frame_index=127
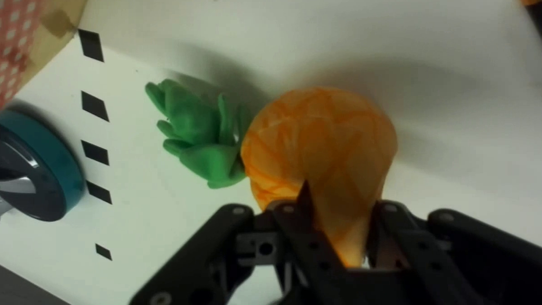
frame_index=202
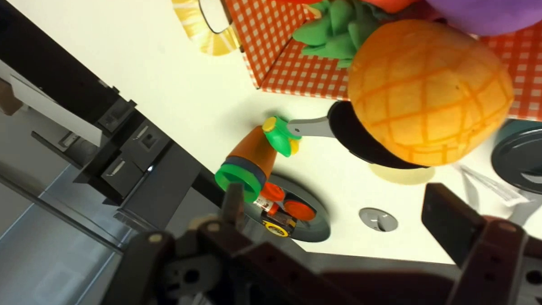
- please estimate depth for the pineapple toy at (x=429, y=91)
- approx. 180 mm
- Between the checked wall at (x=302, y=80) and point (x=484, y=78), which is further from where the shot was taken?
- the checked wall at (x=302, y=80)
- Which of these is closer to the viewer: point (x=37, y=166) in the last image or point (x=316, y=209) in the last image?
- point (x=316, y=209) in the last image
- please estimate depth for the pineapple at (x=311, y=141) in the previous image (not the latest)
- approx. 141 mm
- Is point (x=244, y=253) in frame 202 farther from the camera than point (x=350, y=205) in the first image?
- nope
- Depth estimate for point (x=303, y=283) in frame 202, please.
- approx. 83 mm
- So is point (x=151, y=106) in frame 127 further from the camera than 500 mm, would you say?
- nope
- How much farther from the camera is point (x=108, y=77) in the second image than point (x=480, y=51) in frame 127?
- 519 mm
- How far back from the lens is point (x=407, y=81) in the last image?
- approx. 186 mm
